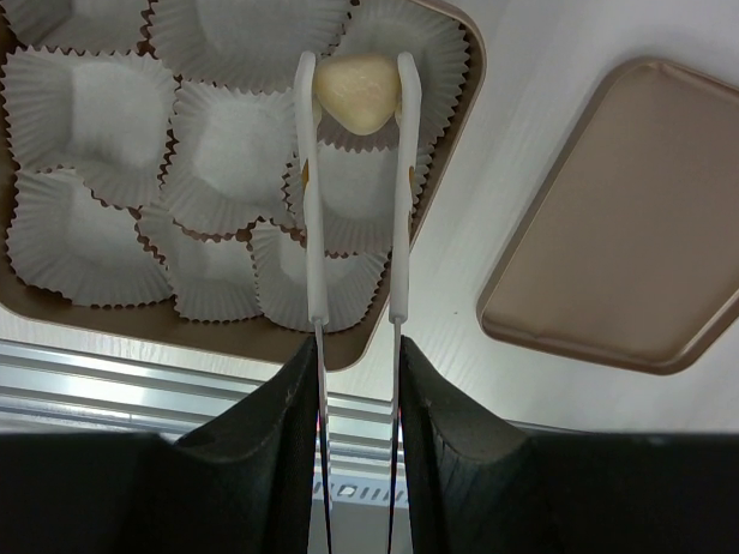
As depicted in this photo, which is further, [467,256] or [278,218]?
[467,256]

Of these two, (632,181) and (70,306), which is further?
(632,181)

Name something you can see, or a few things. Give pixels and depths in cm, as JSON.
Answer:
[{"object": "paper cup", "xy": [396, 41], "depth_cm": 20.6}, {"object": "flat brown lid", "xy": [631, 227], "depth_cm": 29.5}, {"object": "tan box", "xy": [102, 321], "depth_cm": 23.4}]

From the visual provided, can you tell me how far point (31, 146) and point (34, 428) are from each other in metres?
0.228

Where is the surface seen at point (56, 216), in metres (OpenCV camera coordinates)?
(-0.162, -0.032, 0.240)

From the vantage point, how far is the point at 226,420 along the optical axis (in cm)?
8.3

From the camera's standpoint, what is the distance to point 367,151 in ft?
0.715

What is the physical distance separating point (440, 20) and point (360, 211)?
101 millimetres

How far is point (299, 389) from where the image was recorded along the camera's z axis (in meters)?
0.098

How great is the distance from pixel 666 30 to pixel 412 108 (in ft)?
0.541

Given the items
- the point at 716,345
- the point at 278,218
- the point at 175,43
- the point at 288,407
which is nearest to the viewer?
the point at 288,407

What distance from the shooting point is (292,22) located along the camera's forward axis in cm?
20.4

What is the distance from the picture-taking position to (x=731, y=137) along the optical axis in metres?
0.266

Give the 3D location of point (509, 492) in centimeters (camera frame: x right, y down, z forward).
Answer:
(1.3, 1.9, 4.2)

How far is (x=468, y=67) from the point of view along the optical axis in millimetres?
202

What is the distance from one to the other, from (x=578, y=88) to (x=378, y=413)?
260 mm

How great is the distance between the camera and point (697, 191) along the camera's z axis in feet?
0.934

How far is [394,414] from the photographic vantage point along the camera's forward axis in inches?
14.01
